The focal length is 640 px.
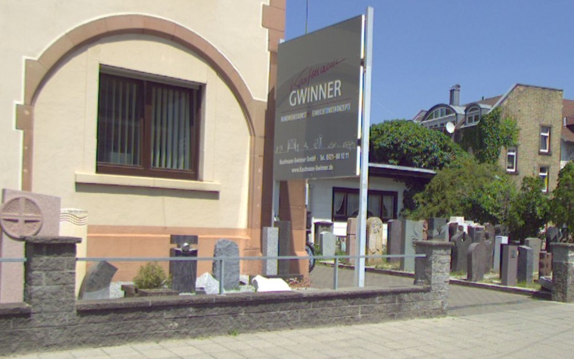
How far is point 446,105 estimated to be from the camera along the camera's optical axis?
5459 cm

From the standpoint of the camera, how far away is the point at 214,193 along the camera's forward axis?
10647 millimetres

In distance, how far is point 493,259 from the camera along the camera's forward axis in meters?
15.6

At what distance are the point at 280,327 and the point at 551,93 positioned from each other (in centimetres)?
4863

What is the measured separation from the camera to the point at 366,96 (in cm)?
906

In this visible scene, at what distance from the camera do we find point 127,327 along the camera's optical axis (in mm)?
6352

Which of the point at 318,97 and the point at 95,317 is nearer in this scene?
the point at 95,317

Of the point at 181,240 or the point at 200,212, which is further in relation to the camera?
the point at 200,212

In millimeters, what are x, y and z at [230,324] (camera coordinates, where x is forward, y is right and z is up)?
(7101, -642, -1577)

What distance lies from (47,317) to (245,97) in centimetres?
585

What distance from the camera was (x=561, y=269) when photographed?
11.5 meters

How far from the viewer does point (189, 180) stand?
1029 centimetres

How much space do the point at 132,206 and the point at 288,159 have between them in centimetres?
256

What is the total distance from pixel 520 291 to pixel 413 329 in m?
5.27

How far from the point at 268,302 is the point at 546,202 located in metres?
14.5

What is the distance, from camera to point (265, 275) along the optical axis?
9.50 meters

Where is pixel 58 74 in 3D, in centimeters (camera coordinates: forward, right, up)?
(915, -322, 141)

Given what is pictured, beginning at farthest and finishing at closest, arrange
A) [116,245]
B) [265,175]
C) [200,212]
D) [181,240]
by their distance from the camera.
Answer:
1. [265,175]
2. [200,212]
3. [116,245]
4. [181,240]

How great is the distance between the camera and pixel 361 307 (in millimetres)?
8273

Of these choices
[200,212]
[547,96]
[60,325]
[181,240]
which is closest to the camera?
[60,325]

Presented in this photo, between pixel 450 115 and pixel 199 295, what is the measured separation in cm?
4952

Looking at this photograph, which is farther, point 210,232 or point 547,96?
point 547,96

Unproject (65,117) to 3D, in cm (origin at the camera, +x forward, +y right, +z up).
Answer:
(919, -315, 84)
